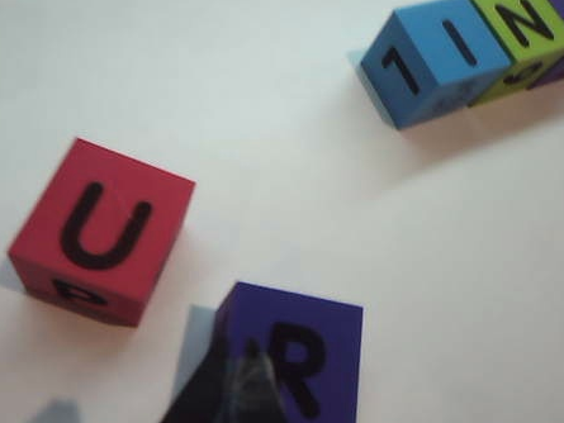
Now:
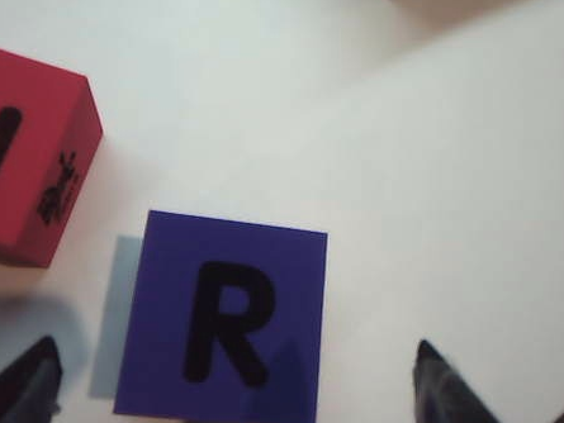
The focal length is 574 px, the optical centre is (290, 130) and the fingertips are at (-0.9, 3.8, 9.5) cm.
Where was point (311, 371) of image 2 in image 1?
[351, 411]
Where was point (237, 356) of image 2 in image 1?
[298, 394]
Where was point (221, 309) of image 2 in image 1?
[286, 358]
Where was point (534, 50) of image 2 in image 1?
[513, 179]
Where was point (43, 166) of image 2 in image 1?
[165, 244]
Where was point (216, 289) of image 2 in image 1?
[283, 343]
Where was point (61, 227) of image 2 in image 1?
[151, 295]
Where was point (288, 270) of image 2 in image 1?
[334, 332]
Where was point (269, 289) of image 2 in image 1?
[321, 345]
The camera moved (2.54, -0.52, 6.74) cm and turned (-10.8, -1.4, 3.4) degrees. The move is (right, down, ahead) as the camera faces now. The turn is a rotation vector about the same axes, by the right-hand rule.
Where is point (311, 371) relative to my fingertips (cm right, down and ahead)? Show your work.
In image 1: (351, 411)
Lens distortion: small
Without the rotation = (351, 411) rotated by (10.8, 1.4, -3.4) degrees = (373, 283)
Shift in y = 283 - 371 = -88 px
Pixels from centre = 283 - 130 = 153 px
Depth = (focal length · move down - pixels from centre · move ahead) / shift = (574 · (-0.52) - 153 · 6.74) / (-88) = (-298.48 - 1031.22) / (-88) = -1329.7 / (-88) = 15.1 cm
Right of the camera = (x - centre x) · depth / focal length = (311 - 290) · 15.1 / 574 = 0.6 cm
Down from the camera = (y - centre y) · depth / focal length = (371 - 130) · 15.1 / 574 = 6.3 cm
Offset = (right, down, depth) - fingertips = (0.6, 6.3, 15.1) - (-0.9, 3.8, 9.5) = (1.5, 2.5, 5.6) cm
Between the fingers? no
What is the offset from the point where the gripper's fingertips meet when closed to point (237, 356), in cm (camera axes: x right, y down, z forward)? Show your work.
In image 1: (298, 394)
Lens distortion: small
Without the rotation = (298, 394) rotated by (10.8, 1.4, -3.4) degrees = (323, 271)
Shift in x = 323 - 237 = 86 px
Pixels from centre = 323 - 290 = 33 px
Depth = (focal length · move right - pixels from centre · move ahead) / shift = (574 · 2.54 - 33 · 6.74) / 86 = (1457.96 - 222.42) / 86 = 1235.54 / 86 = 14.4 cm
Right of the camera = (x - centre x) · depth / focal length = (237 - 290) · 14.4 / 574 = -1.3 cm
Down from the camera = (y - centre y) · depth / focal length = (356 - 130) · 14.4 / 574 = 5.7 cm
Offset = (right, down, depth) - fingertips = (-1.3, 5.7, 14.4) - (-0.9, 3.8, 9.5) = (-0.4, 1.9, 4.9) cm
Between the fingers? no
